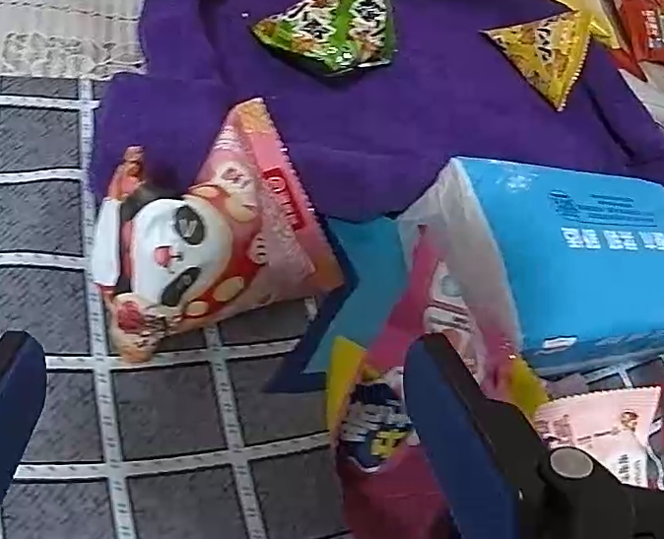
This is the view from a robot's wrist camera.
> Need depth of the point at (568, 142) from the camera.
37.8 cm.
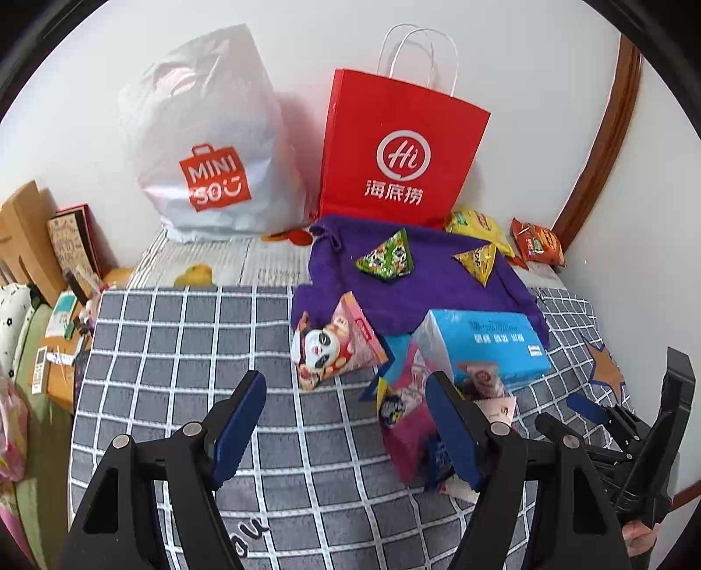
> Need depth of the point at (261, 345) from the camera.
26.9 cm.
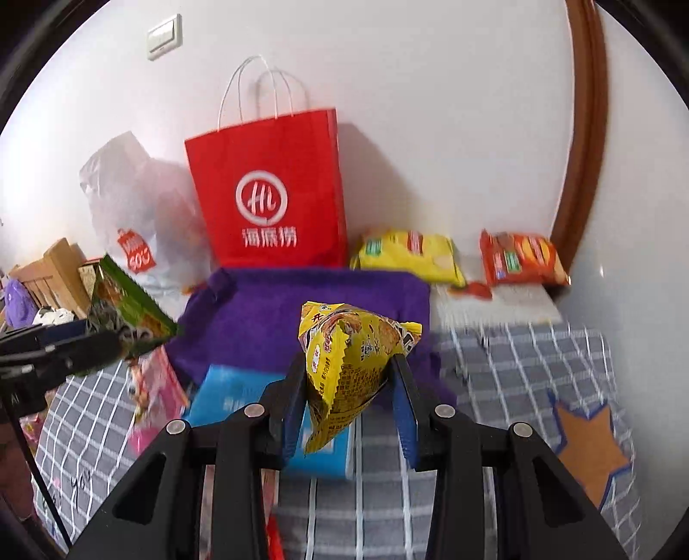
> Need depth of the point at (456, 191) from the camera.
43.3 cm.
